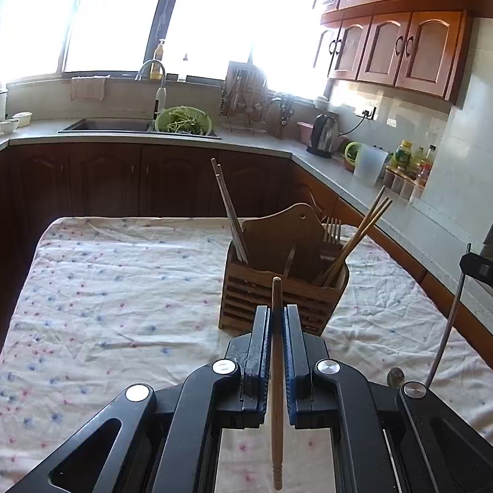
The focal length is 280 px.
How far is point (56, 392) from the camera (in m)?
0.213
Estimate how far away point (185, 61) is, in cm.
144.7
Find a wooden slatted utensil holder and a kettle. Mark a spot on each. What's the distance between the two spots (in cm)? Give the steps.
Wooden slatted utensil holder: at (247, 287), depth ≈ 34.4 cm
Kettle: at (323, 135), depth ≈ 141.0 cm
Gap across the image ≈ 69.3 cm
Depth gap = 141.0 - 34.4 = 106.6 cm
Distance = sqrt(gap across the image^2 + depth gap^2) = sqrt(69.3^2 + 106.6^2) = 127.1 cm
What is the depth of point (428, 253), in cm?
66.2
